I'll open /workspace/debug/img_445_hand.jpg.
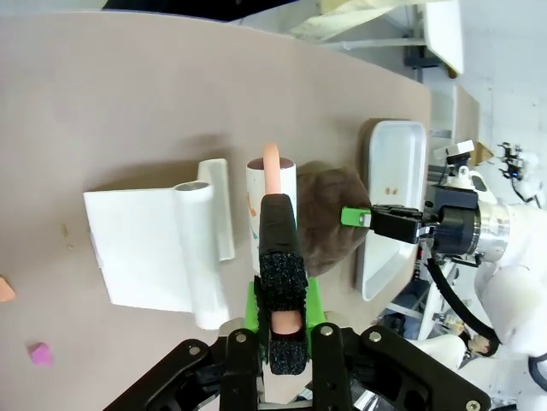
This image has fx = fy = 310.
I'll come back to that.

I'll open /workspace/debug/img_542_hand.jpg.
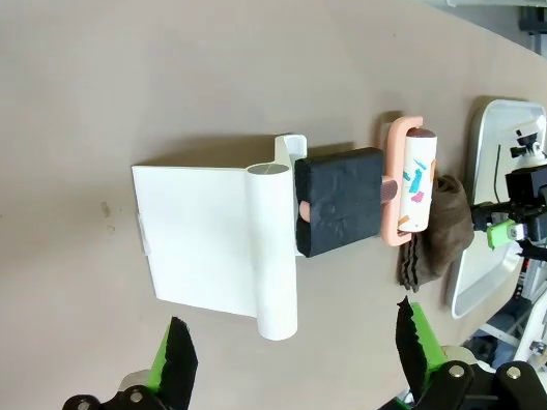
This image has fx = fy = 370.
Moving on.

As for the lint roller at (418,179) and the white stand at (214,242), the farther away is the lint roller.
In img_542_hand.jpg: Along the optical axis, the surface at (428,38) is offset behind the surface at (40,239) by 0.160 meters.
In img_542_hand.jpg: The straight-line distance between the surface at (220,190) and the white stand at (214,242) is 0.036 meters.
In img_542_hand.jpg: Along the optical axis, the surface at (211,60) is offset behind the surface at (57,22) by 0.065 meters.
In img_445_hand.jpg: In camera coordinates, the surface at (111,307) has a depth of 0.245 meters.
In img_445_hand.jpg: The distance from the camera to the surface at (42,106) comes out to 0.167 meters.
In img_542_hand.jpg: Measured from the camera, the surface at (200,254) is 0.240 meters away.
